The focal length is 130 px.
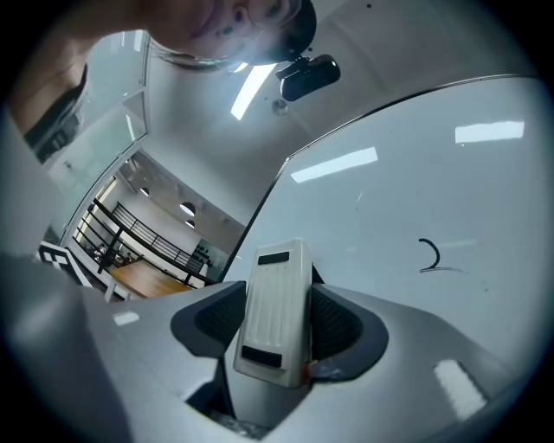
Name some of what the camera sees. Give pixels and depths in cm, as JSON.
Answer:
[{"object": "white eraser", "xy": [273, 315], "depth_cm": 7.8}]

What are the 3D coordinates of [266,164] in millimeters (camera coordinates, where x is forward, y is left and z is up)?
(1993, 192, 872)

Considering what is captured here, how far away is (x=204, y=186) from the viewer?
200.6 centimetres

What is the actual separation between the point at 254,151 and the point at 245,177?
522mm

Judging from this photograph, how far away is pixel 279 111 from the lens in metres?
1.180

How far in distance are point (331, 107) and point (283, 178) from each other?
1.501 m

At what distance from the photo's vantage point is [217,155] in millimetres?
1951

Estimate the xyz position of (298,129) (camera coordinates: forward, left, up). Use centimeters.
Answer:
(146.0, -25.2, 114.3)

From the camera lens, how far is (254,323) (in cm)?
7.8

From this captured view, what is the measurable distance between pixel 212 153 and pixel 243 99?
43.57 inches

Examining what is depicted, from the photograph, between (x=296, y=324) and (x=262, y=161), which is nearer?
(x=296, y=324)

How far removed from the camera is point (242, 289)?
88 millimetres

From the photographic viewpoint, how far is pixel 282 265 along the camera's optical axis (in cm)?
9.8

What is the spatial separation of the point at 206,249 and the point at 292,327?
5.156m

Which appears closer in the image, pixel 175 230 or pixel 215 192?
pixel 215 192

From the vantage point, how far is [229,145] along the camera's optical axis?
1.816 m

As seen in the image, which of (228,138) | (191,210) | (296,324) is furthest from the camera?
(191,210)

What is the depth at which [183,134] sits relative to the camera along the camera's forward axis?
1.744 meters
